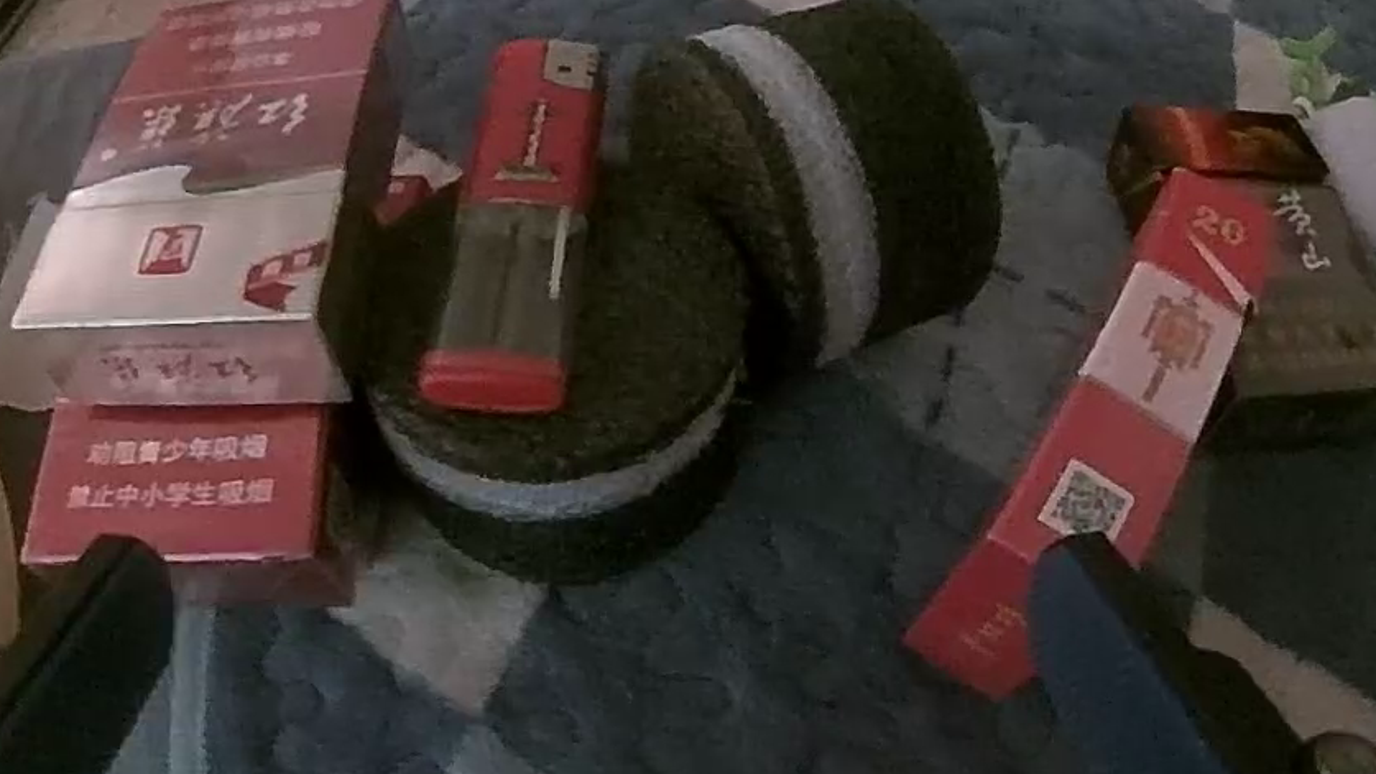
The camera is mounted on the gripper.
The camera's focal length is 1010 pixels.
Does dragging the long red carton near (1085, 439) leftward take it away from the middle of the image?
no
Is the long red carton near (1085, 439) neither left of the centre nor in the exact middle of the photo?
yes
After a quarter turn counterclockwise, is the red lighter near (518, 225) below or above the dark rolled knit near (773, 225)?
below
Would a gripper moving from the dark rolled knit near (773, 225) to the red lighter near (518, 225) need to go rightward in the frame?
no
